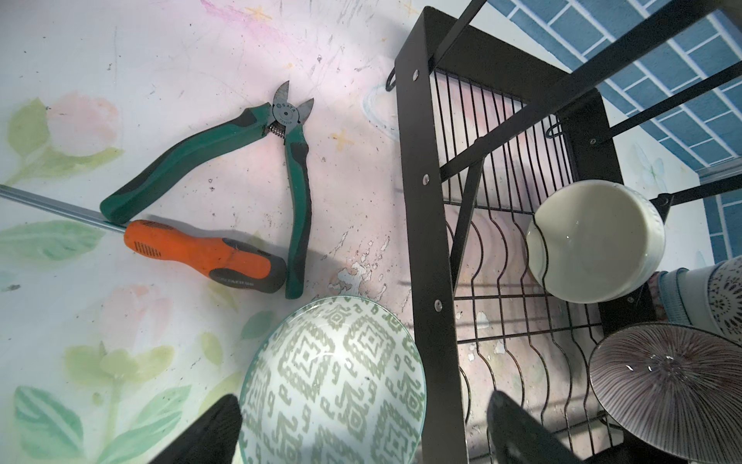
Is it false that the cream bowl at column 594, row 241 sits left of the photo's centre? Return JSON.
Answer: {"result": "yes"}
Which side of the cream bowl at column 594, row 241 would you tap to send it away from the middle of the picture, left or right? Return JSON.
Answer: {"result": "left"}
If the cutters were moved to the opposite side of the gripper, would it then be to the left of the gripper from the camera's view? Return JSON.
Answer: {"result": "no"}
When the gripper slides sideways to push the cutters, which side of the gripper leads, right or left, from the camera's view? Return JSON.
Answer: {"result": "left"}
